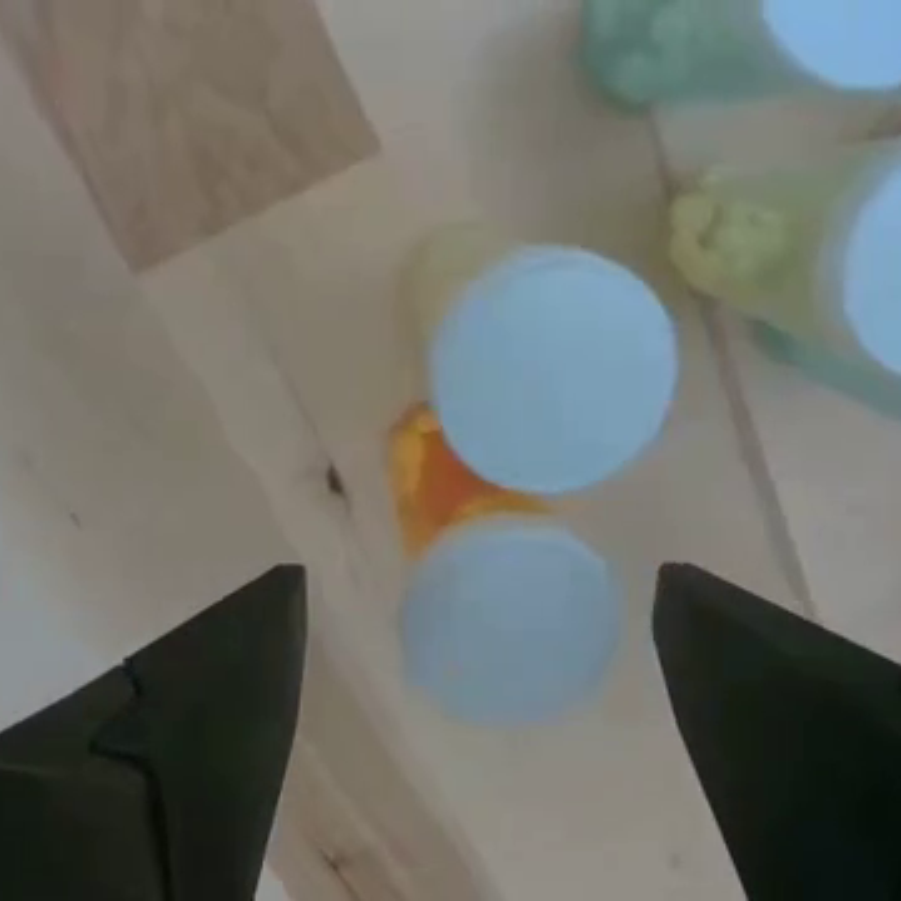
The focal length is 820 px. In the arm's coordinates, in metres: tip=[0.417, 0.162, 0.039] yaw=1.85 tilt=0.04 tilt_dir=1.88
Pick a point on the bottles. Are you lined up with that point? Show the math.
Bottles: pixel (551, 369)
Spot straight below the gripper: (488, 593)
Gap right in the picture ≈ 0.004 m
Gap up in the picture ≈ 0.034 m
Picture right, in the arm's axes = (cos(yaw), sin(yaw)) = (cos(1.85), sin(1.85)) = (-0.276, 0.961)
Picture up, in the arm's axes = (-sin(yaw), cos(yaw)) = (-0.961, -0.276)
Move = gap right × picture right + gap up × picture up = 0.004 × (-0.276, 0.961) + 0.034 × (-0.961, -0.276) = (-0.034, -0.006) m
New position = tip + move = (0.417, 0.162) + (-0.034, -0.006) = (0.383, 0.156) m
Distance to move = √((-0.034)² + (-0.006)²) = 0.035 m
Lined up (within 0.02 m)? 0.035 ≥ 0.02, so no
